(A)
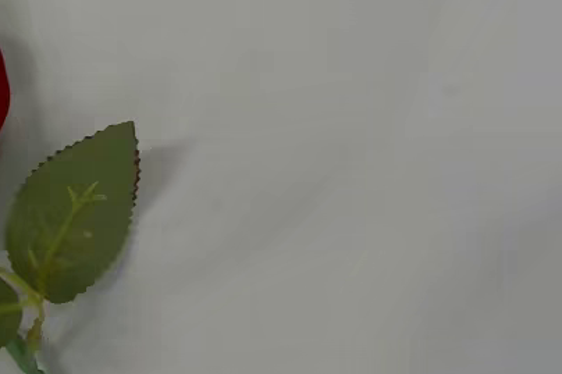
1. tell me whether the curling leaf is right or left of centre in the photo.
left
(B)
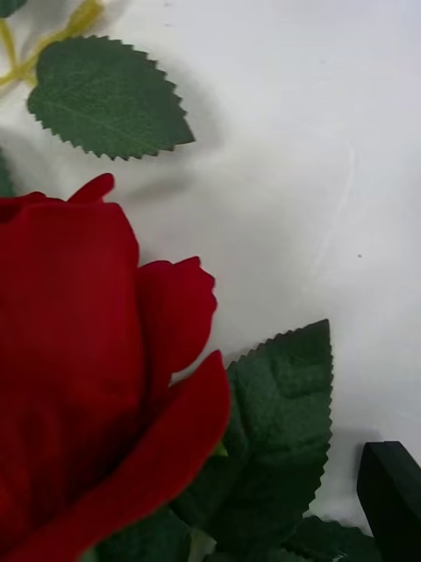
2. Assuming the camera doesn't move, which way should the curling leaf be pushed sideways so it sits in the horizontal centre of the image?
right
